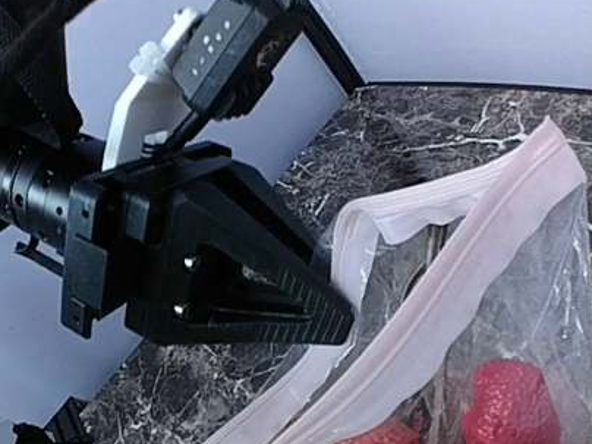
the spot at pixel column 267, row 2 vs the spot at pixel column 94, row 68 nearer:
The spot at pixel column 267, row 2
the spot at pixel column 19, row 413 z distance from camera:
0.641 metres
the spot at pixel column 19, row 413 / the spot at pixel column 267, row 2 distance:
0.732 metres
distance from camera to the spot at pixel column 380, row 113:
0.746 metres
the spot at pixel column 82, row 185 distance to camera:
0.161 metres
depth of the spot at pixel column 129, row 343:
0.740 metres
